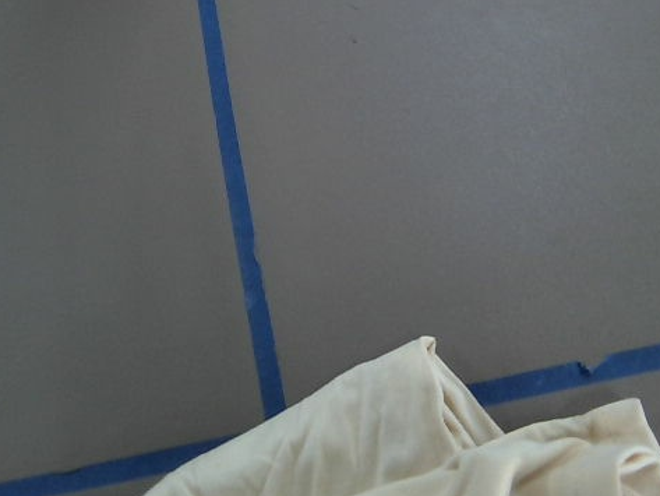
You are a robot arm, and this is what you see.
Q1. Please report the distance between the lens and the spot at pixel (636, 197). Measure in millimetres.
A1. 280

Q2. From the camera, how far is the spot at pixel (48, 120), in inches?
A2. 13.7

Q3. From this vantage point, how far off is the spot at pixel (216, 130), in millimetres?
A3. 327

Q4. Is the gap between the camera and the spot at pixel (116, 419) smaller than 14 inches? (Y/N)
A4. Y.

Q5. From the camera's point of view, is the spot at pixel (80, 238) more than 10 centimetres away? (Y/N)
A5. Y.

